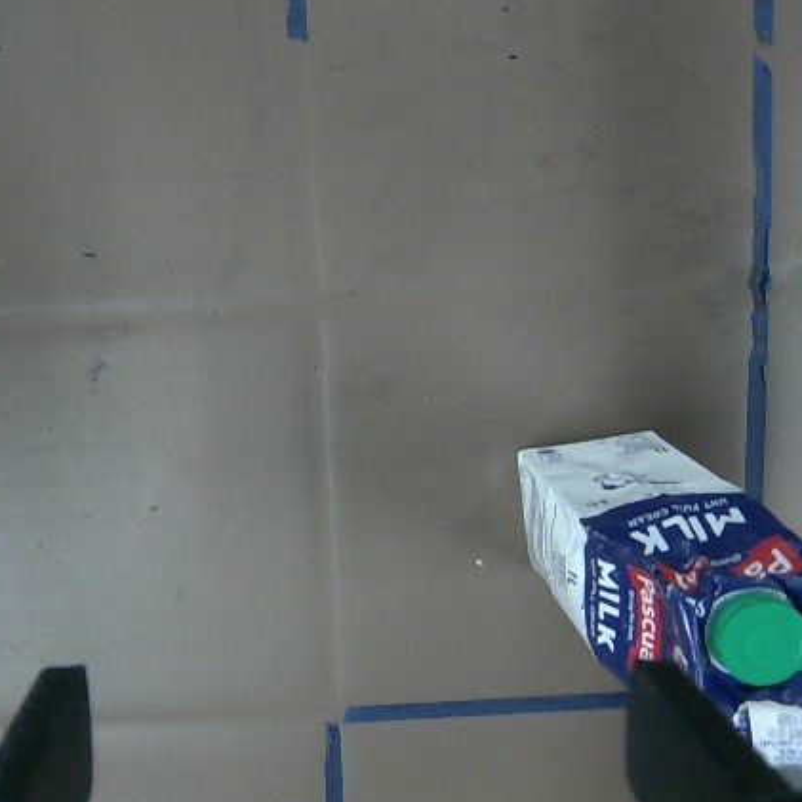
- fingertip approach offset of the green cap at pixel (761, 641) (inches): 5.2
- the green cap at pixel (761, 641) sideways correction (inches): 5.7 to the right
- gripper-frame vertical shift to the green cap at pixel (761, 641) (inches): 1.9 down
